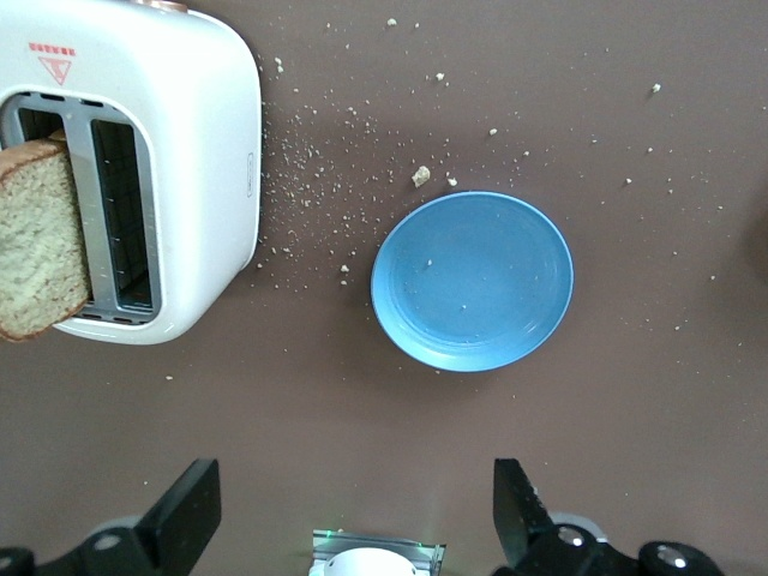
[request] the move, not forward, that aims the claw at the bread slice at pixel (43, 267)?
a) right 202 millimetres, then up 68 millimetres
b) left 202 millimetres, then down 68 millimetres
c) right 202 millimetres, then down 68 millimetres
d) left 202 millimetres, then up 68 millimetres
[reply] d)
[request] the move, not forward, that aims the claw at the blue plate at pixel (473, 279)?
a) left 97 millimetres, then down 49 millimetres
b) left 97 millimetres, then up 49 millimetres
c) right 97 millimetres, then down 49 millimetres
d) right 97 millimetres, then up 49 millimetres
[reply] d)
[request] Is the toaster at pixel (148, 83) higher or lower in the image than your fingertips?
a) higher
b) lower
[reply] a)
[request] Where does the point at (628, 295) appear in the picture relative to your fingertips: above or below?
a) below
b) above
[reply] b)
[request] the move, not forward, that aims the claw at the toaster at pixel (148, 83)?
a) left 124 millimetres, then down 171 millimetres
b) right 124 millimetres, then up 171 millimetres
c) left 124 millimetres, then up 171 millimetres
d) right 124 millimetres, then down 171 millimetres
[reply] c)
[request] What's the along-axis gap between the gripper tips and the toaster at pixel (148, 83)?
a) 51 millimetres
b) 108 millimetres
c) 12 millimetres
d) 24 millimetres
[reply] b)
